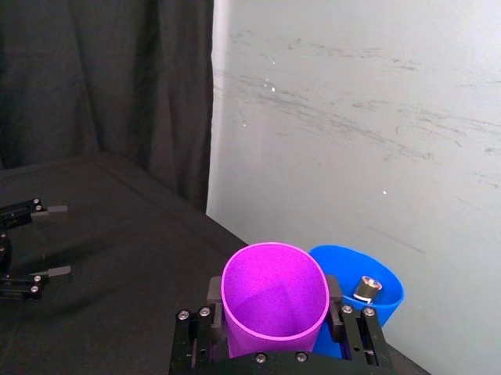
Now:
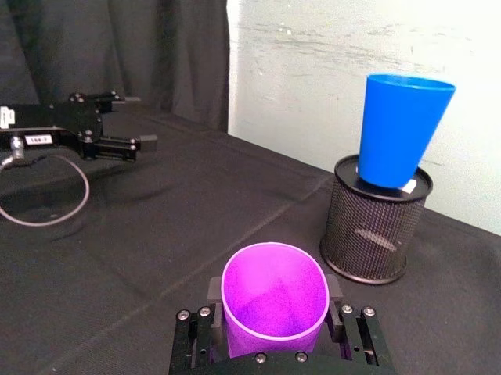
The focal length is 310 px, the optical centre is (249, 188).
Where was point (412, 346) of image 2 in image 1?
out of view
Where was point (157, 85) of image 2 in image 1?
[134, 132]
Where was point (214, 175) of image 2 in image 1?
[158, 273]
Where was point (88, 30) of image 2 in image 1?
[57, 79]
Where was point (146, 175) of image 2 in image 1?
[83, 269]
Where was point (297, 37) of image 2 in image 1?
[281, 95]
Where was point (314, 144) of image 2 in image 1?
[294, 205]
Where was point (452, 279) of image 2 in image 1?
out of view
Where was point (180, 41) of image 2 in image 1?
[160, 88]
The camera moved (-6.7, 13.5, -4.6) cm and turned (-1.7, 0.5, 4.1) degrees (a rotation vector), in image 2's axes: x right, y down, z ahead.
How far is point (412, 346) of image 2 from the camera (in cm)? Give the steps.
Same point in image 1: out of view, so can't triangulate
Depth by eye ≈ 23.7 cm
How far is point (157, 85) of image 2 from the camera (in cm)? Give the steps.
Same point in image 1: (134, 132)
Lens distortion: small
Corrected for the turn = (134, 132) rotated by (1.7, -0.5, -4.1) degrees = (126, 131)
Disparity in y = 131 − 85 = 46 px
Pixels from centre = 131 − 188 = -57 px
Depth = (focal length × move down − pixels from centre × move ahead) ÷ disparity = (310 × 13.5 − (-57) × (-4.6)) ÷ 46 = (4185 − 262.2) ÷ 46 = 3922.8 ÷ 46 = 85.3 cm
